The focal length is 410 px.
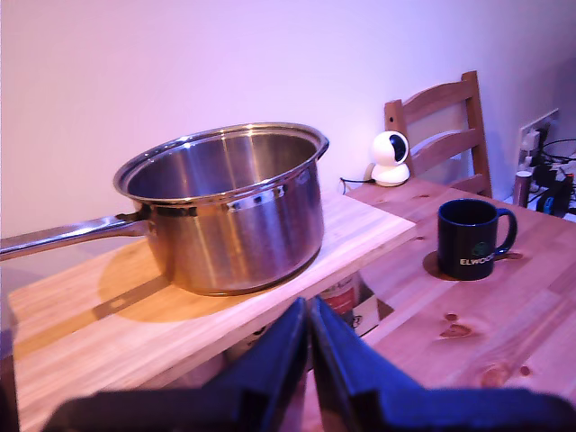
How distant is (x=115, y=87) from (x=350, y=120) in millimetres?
500

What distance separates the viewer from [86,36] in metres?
0.561

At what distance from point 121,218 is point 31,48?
30.8 cm

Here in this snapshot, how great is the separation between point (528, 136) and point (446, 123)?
51.4cm

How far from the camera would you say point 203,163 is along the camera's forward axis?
1.816 feet

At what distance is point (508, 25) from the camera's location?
1.190 metres

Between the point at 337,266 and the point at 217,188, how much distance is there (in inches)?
8.30

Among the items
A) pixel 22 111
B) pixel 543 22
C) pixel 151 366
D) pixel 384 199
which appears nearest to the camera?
pixel 151 366

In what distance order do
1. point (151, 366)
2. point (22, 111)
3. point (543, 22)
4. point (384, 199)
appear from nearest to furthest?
point (151, 366) → point (22, 111) → point (384, 199) → point (543, 22)

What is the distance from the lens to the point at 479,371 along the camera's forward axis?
47.8 centimetres

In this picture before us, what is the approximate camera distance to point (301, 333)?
0.110 metres

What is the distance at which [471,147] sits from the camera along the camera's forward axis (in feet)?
3.888

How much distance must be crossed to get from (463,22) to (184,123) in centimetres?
80.5

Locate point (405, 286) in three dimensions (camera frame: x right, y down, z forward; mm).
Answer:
(166, 96, 630)

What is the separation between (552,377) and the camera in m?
0.457

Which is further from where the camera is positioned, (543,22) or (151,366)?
(543,22)

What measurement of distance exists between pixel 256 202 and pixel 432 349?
11.97 inches

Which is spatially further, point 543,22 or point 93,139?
point 543,22

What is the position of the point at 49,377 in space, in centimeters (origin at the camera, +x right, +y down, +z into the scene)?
(-23.0, 14.2, 37.8)

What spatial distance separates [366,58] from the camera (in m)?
0.893

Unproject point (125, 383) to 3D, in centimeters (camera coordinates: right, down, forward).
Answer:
(-15.2, 14.1, 36.1)

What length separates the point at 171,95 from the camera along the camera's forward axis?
65.5 cm

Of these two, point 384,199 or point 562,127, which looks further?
point 562,127
